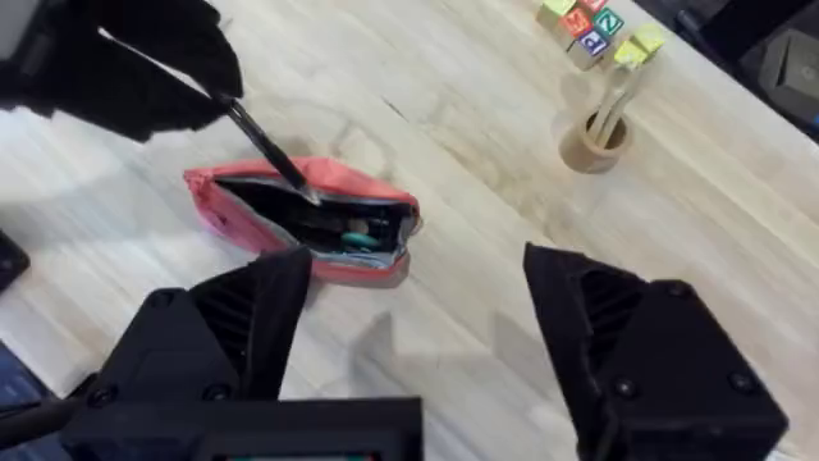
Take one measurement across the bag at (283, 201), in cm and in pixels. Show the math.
Actual size ≈ 20.3 cm
Endpoints: (201, 169), (406, 250)
Size in pixels = √((406 − 201)² + (250 − 169)²) = 220 px
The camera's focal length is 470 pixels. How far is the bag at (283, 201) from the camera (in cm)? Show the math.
Distance = focal length × actual size ÷ size in pixels = 470 × 20.3 ÷ 220 = 43.4 cm
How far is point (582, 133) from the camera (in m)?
0.488
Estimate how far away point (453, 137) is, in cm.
53.7
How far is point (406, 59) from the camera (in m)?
0.554
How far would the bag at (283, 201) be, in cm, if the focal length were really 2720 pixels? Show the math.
Distance = focal length × actual size ÷ size in pixels = 2720 × 20.3 ÷ 220 = 251.0 cm
